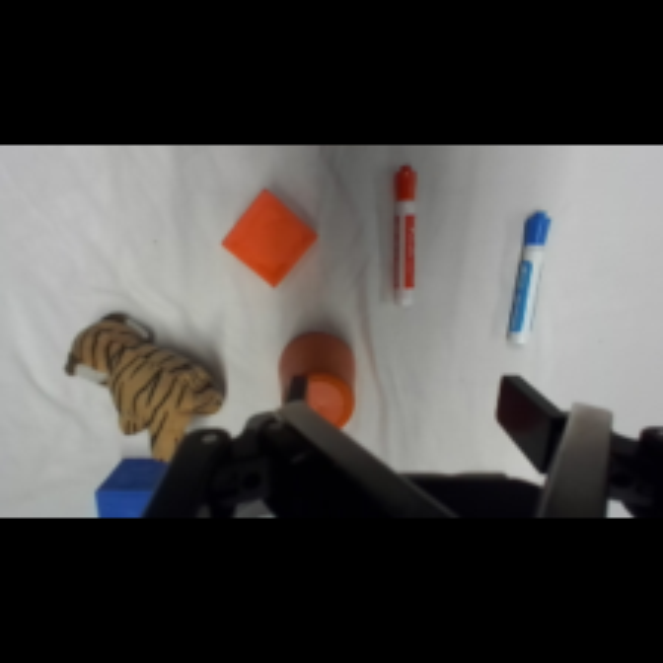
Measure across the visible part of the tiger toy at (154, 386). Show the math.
Actual span ≈ 11.5 cm
Opposite edges: (93, 325), (189, 421)
Span in pixels = √((189 - 93)² + (421 - 325)²) = 136 px
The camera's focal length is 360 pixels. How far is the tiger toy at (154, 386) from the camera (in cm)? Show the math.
Distance from the camera = focal length × actual span / span in pixels = 360 × 11.5 / 136 = 30.4 cm
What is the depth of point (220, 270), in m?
0.332
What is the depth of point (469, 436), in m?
0.390
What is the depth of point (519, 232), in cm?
34.4
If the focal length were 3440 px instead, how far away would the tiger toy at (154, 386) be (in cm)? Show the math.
Distance from the camera = focal length × actual span / span in pixels = 3440 × 11.5 / 136 = 290.9 cm
